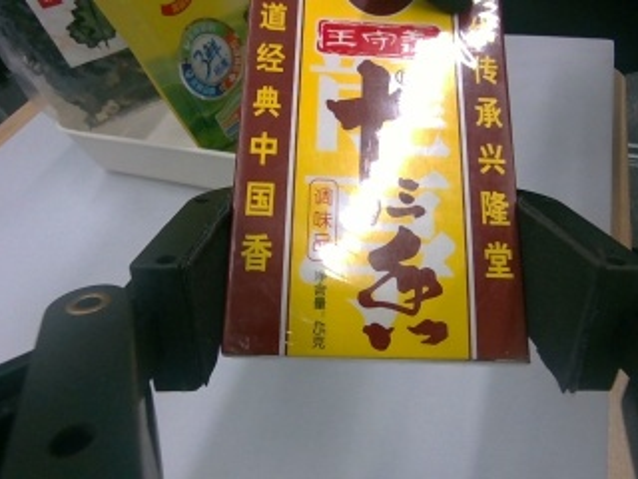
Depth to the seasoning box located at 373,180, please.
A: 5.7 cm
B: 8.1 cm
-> B: 8.1 cm
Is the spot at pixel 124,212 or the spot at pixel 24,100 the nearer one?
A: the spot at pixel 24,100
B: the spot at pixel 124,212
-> B: the spot at pixel 124,212
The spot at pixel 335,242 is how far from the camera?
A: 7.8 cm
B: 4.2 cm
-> A: 7.8 cm
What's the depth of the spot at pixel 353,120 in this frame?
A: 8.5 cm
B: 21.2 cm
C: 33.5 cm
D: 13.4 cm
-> A: 8.5 cm
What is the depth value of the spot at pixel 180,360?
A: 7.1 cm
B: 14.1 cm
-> A: 7.1 cm
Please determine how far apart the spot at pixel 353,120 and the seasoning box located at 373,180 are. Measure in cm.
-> 1.3 cm
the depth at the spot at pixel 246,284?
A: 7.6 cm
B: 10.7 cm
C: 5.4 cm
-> A: 7.6 cm
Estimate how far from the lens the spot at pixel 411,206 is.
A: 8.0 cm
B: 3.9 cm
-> A: 8.0 cm
